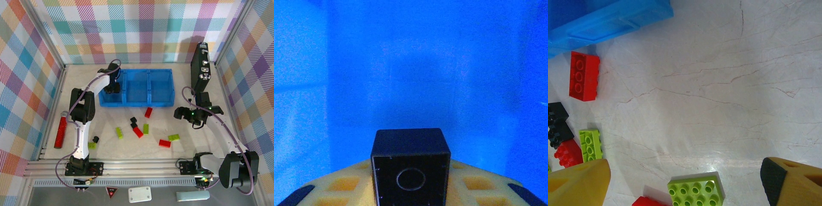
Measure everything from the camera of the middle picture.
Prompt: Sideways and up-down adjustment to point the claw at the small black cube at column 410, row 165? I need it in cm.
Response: 0.0 cm to the right, 1.8 cm up

